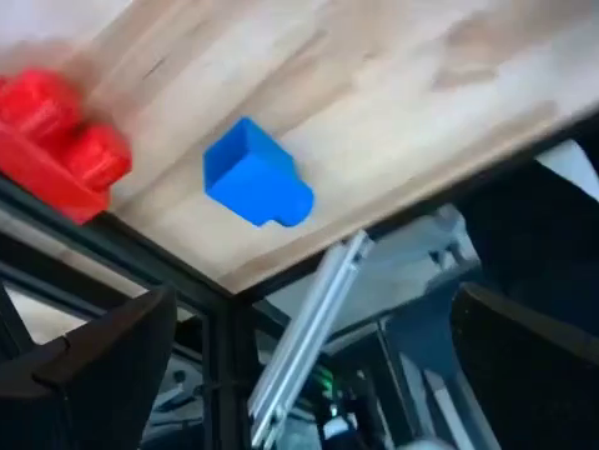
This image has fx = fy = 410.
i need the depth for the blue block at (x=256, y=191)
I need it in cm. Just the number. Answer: 19.7
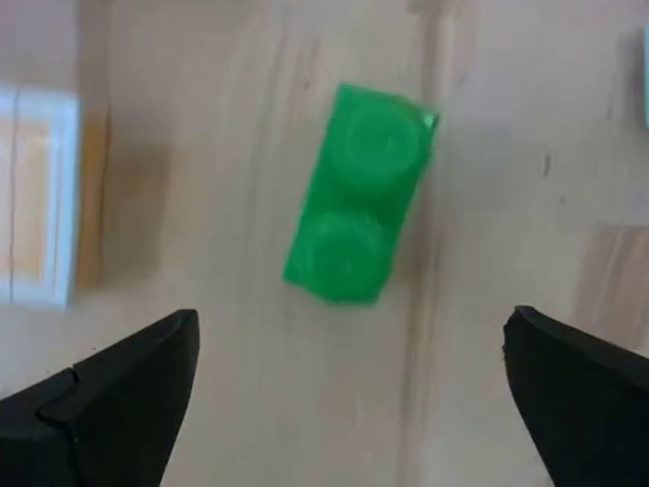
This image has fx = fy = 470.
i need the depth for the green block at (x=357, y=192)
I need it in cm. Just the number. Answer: 12.5
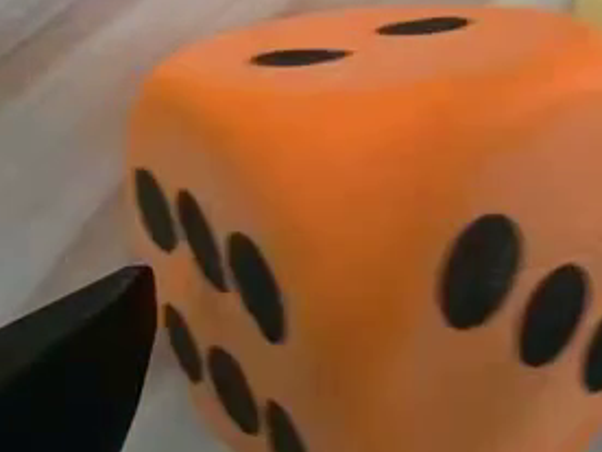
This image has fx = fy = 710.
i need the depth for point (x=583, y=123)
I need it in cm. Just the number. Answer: 10.1
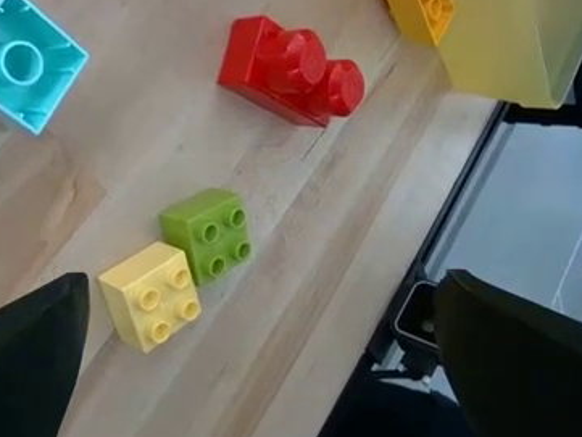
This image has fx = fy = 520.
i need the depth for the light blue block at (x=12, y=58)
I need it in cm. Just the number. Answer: 14.4
